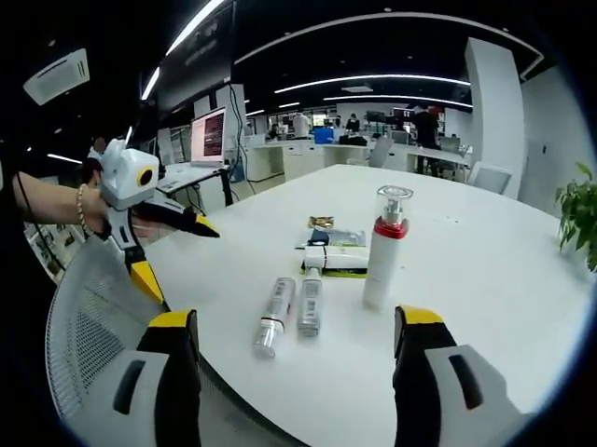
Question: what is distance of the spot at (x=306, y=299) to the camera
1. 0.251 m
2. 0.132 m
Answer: 1

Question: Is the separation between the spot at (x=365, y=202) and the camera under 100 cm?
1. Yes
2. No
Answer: 1

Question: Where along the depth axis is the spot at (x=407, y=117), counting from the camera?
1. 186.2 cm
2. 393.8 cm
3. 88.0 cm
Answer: 2

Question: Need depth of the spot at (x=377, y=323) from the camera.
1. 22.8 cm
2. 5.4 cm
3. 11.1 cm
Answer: 1

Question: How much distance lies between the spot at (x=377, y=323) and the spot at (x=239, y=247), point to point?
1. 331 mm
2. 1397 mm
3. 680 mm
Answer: 1

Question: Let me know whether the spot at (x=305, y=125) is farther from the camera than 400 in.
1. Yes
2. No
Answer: 2

